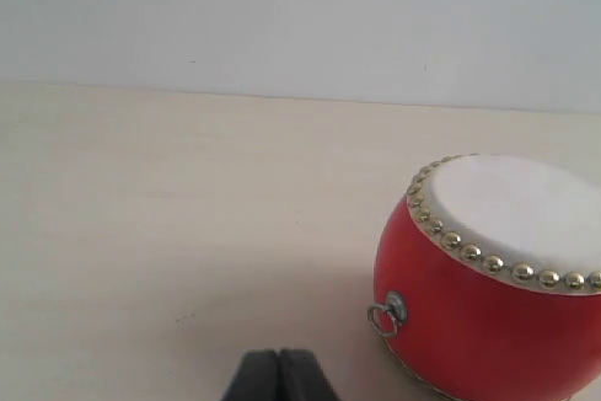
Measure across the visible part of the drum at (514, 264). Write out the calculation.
Real size ≈ 14.4 cm
Edges: (448, 398), (562, 170)
Apparent size = √((562 − 448)² + (398 − 170)²) = 255 px
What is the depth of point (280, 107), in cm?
65.4
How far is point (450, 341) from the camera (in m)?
0.304
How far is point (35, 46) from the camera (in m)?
0.618
